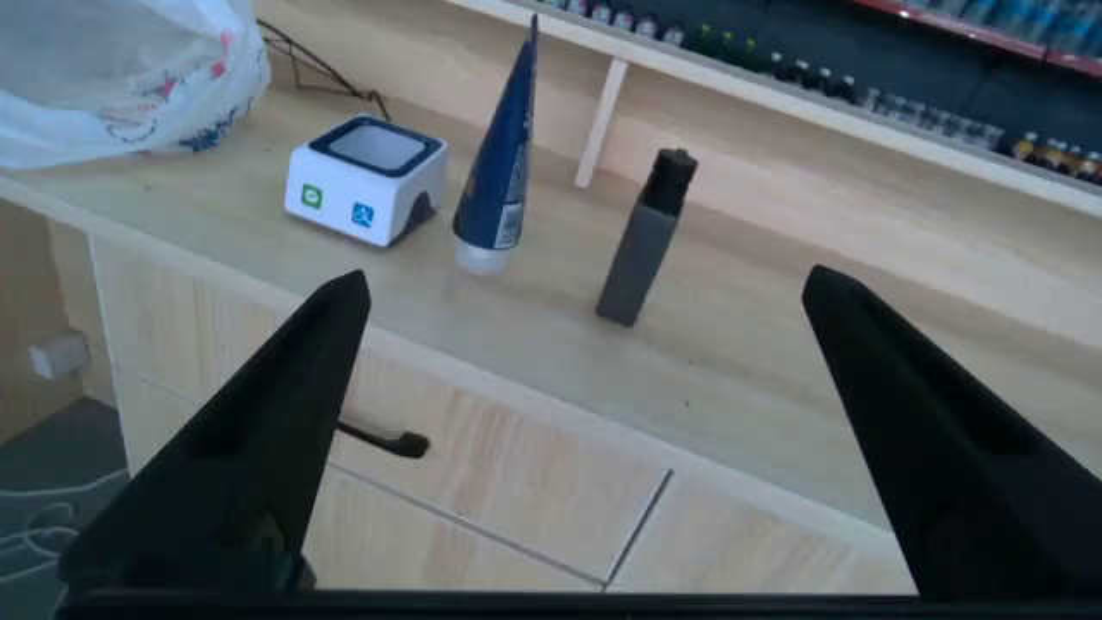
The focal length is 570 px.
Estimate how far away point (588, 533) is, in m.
0.412
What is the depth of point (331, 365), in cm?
9.9
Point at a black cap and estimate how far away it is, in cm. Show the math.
Pixel: (675, 164)
Edges: (659, 208), (681, 148)
Apparent span = √((681 − 659)² + (208 − 148)²) = 64 px
Real span ≈ 4.8 cm
Distance = focal length × real span ÷ apparent span = 570 × 4.8 ÷ 64 = 42.8 cm
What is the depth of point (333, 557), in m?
0.502
